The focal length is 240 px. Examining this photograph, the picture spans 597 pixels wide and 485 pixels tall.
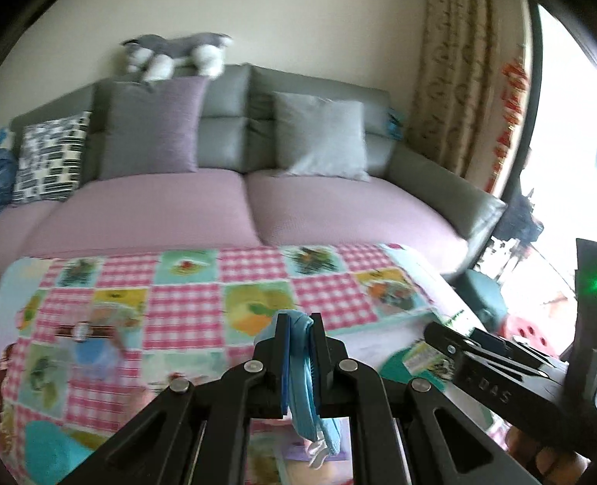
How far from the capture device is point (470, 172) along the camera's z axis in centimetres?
100.4

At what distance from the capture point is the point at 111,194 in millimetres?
583

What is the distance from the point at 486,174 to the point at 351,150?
79.7cm

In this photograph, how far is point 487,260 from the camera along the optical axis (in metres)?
1.41

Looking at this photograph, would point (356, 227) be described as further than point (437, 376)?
Yes

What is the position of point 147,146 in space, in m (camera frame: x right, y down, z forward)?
(-0.532, -0.354, 0.671)

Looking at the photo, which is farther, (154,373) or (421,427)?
(154,373)

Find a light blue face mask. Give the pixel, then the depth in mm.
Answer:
(306, 384), 98 mm

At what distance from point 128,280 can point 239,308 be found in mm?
216

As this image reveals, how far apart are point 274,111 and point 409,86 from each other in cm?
110.6

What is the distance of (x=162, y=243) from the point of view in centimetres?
44.8

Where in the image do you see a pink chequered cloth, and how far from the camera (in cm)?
(185, 307), 32.6 cm

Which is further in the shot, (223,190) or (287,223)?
(223,190)

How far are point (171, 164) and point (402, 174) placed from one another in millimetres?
1026

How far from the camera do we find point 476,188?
808mm

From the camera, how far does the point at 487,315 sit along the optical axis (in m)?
0.69

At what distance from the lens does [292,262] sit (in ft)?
1.49

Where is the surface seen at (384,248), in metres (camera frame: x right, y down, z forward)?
(0.209, 0.013, 0.554)

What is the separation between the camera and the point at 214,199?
0.65m
